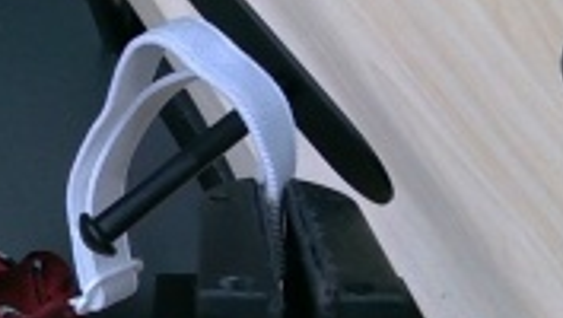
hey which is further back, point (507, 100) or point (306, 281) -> point (507, 100)
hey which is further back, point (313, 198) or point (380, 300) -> point (313, 198)
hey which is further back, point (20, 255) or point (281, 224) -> point (20, 255)
